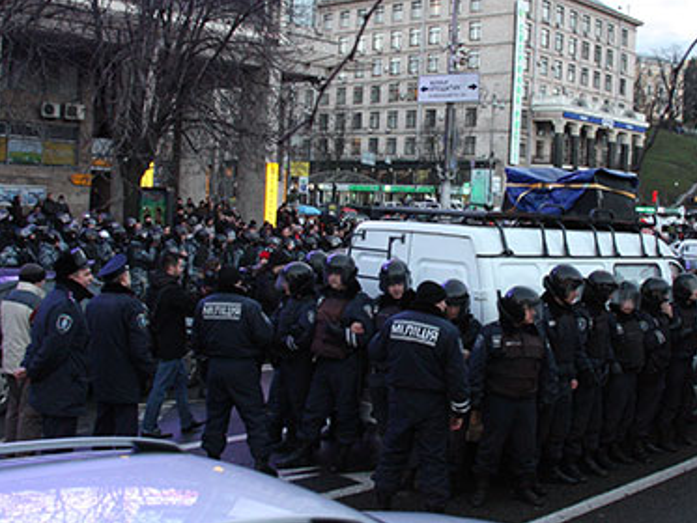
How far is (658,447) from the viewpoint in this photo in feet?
27.2

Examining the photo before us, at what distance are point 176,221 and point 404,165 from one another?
180 feet

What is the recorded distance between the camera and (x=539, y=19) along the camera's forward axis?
72.2 metres

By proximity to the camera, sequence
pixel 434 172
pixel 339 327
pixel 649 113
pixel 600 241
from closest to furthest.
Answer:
1. pixel 649 113
2. pixel 339 327
3. pixel 600 241
4. pixel 434 172

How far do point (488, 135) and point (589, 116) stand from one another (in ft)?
33.5

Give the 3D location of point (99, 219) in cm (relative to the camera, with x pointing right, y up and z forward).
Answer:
(-539, 93, 1779)

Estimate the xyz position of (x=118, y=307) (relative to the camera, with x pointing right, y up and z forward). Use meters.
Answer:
(-1.86, -0.37, 6.65)

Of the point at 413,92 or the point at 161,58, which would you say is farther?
the point at 413,92

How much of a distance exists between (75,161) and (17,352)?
21784mm

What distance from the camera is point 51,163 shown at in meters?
26.9

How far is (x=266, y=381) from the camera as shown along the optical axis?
10.9m

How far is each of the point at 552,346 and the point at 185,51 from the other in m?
11.9

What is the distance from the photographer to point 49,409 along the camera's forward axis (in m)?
6.30

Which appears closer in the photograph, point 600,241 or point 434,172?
point 600,241

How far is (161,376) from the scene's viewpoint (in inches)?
324

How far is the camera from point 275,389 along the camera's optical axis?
25.9ft

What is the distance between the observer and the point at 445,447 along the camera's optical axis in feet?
19.6

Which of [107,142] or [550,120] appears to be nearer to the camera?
[107,142]

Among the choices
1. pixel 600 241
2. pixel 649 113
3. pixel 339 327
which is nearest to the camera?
pixel 649 113

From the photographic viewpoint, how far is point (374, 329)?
7.21 meters

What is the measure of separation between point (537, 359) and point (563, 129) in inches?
2813

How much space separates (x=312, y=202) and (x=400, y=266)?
188ft

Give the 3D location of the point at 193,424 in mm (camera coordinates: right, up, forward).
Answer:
(-1609, -1711, 8507)
